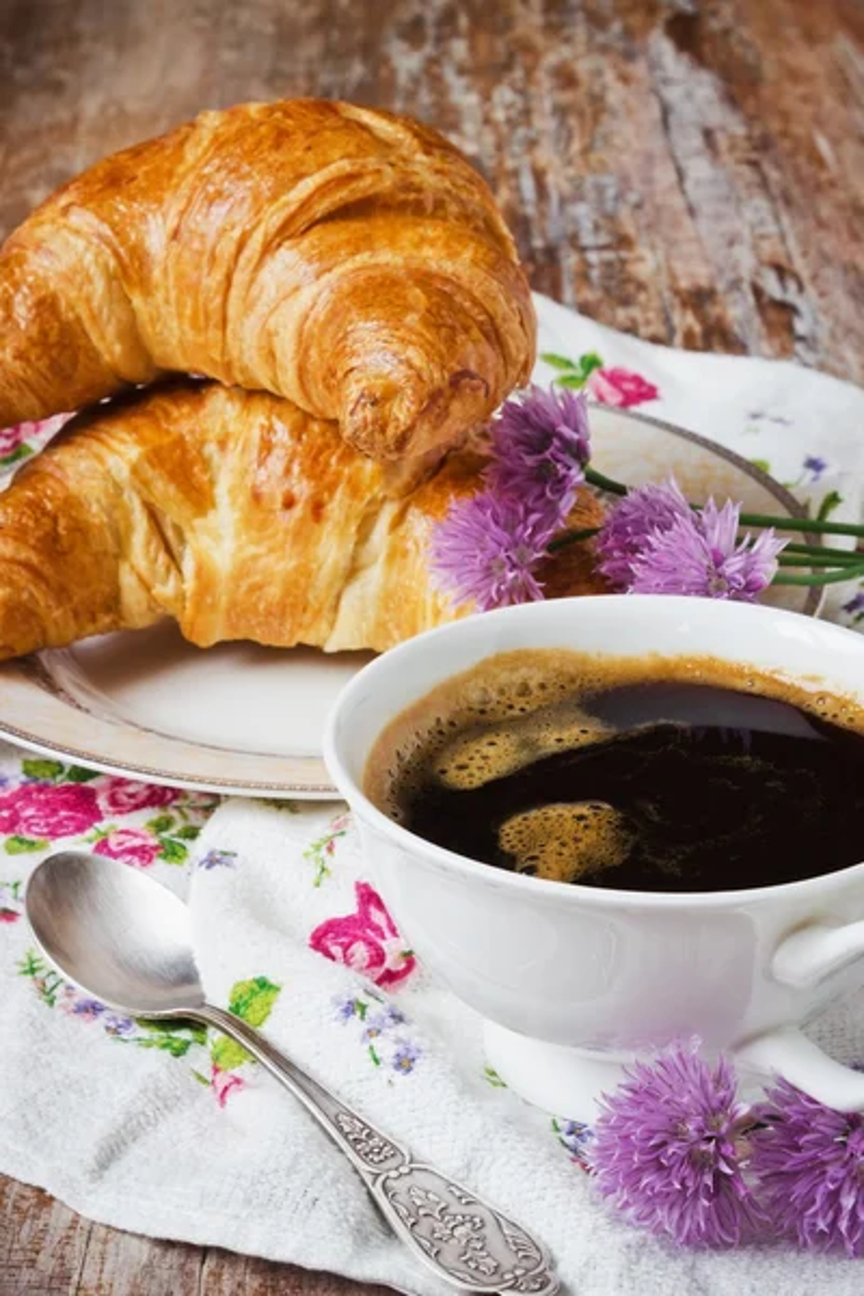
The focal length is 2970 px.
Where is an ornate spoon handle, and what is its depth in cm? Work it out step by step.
Location: (411, 1191)
Edge pixels: (204, 1009), (549, 1294)
Apparent size = √((549 − 204)² + (1294 − 1009)²) = 447 px
Real size ≈ 6.8 cm
Depth = focal length × real size ÷ apparent size = 2970 × 6.8 ÷ 447 = 45.2 cm
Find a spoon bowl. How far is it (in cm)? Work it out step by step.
Location: (115, 934)
Edge pixels: (39, 867), (199, 1007)
Apparent size = √((199 − 39)² + (1007 − 867)²) = 213 px
Real size ≈ 3.8 cm
Depth = focal length × real size ÷ apparent size = 2970 × 3.8 ÷ 213 = 53.0 cm
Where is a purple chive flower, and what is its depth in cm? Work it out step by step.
Location: (677, 1150)
Edge pixels: (653, 1061), (705, 1245)
Apparent size = √((705 − 653)² + (1245 − 1061)²) = 191 px
Real size ≈ 2.9 cm
Depth = focal length × real size ÷ apparent size = 2970 × 2.9 ÷ 191 = 45.1 cm
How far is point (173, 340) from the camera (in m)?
0.630
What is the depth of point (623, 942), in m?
0.439
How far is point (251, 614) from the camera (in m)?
0.621
